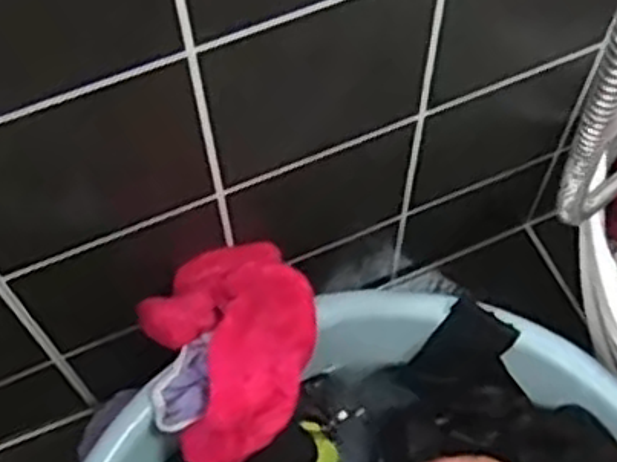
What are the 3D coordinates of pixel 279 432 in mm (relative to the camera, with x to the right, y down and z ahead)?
(-20, 138, 634)

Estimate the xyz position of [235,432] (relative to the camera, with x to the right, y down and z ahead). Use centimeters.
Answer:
(-4.9, 13.3, 61.3)

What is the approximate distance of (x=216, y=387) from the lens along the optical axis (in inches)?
23.78

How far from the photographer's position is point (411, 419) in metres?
0.660

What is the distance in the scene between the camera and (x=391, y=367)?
71.9cm

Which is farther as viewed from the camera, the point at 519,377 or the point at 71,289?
the point at 71,289

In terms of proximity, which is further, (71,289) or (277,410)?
(71,289)

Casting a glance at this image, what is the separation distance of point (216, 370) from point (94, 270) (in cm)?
23.7

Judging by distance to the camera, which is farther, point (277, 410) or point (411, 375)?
point (411, 375)

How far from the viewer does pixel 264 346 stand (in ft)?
2.031

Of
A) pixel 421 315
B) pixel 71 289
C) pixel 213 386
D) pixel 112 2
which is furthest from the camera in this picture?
pixel 71 289

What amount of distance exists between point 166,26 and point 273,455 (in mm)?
326

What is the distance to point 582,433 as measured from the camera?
0.652 metres

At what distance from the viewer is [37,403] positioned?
2.847 ft

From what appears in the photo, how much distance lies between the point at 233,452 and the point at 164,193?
0.183 metres

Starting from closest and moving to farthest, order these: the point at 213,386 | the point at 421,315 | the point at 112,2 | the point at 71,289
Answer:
1. the point at 112,2
2. the point at 213,386
3. the point at 421,315
4. the point at 71,289

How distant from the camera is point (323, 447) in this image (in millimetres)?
692

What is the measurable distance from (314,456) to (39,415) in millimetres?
326

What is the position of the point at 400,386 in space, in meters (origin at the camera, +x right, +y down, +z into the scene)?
(0.072, 0.122, 0.722)

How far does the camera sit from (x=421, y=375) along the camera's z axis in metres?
0.719

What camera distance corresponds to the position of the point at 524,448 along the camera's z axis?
25.99 inches

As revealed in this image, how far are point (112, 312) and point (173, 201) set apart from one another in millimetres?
252

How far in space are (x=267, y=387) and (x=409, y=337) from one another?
134mm
